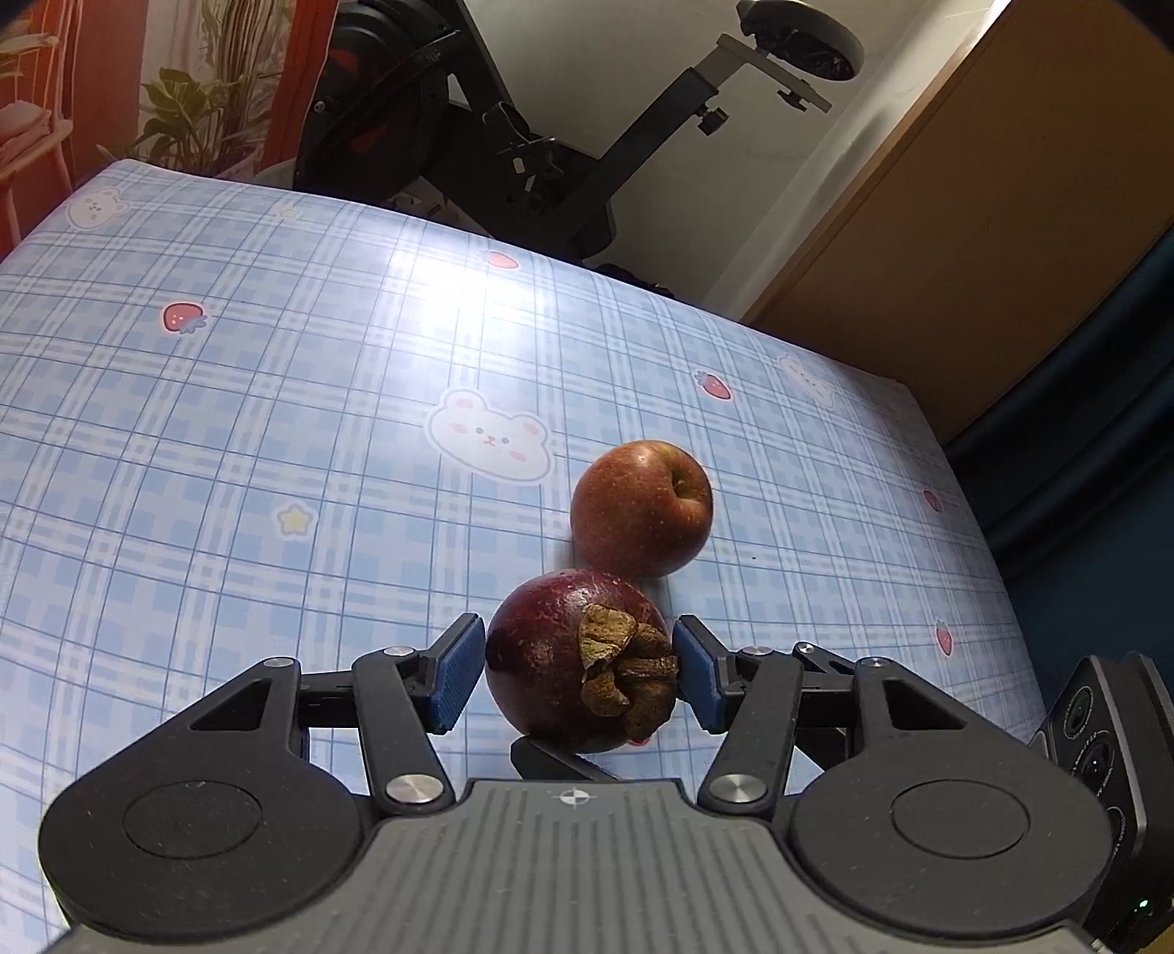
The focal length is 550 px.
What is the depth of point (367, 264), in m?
0.309
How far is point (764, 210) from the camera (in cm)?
102.5
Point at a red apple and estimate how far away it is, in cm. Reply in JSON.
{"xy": [642, 505], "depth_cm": 22.0}
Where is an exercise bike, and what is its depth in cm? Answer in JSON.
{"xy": [385, 124], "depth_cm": 82.6}
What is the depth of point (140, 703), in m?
0.143
